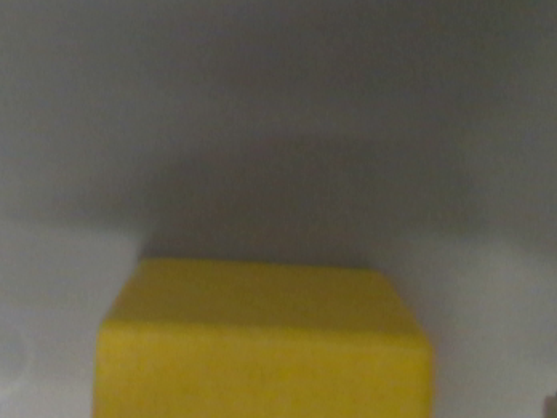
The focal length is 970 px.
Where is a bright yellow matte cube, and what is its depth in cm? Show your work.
Position in the image: (263, 357)
Edge pixels: (96, 350), (432, 350)
Apparent size = 432 - 96 = 336 px
Physical size ≈ 4.5 cm
Depth = focal length × physical size / apparent size = 970 × 4.5 / 336 = 13.0 cm
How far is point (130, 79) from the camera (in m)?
0.172
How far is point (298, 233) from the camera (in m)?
0.172
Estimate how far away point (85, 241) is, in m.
0.172
